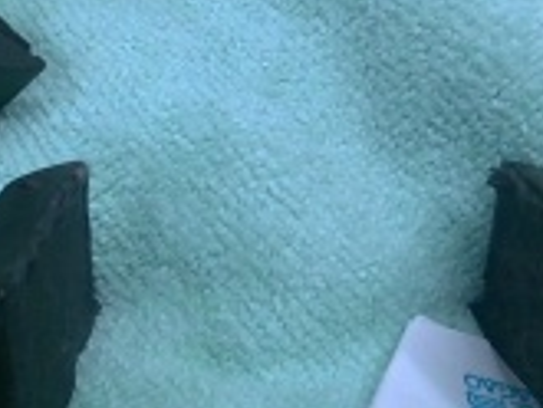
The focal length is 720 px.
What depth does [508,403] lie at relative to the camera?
8.6 cm

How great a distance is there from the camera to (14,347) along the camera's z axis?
6.5 centimetres

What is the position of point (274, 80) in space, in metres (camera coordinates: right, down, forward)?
(0.000, -0.019, 0.106)

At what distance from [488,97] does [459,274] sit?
24mm

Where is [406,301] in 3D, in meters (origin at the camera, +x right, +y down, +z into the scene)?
(0.017, 0.012, 0.093)

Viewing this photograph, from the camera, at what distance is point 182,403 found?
0.084 meters

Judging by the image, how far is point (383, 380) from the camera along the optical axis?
0.085m

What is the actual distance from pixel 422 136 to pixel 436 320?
2.5 centimetres

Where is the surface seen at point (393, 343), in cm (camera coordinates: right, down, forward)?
(1.5, 1.7, 9.0)

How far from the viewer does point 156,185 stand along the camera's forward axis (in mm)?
96

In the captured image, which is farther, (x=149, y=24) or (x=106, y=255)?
(x=149, y=24)

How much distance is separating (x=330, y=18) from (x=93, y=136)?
0.040 metres

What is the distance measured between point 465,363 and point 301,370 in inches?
0.79

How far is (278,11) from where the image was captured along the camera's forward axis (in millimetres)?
114

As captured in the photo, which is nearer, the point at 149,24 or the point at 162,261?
the point at 162,261

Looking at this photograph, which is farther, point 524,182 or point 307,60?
point 307,60

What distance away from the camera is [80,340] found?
0.085 metres

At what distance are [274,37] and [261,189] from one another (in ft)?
0.094

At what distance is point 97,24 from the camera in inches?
4.52

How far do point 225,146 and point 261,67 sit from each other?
0.017m

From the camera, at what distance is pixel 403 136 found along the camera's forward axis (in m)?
0.101
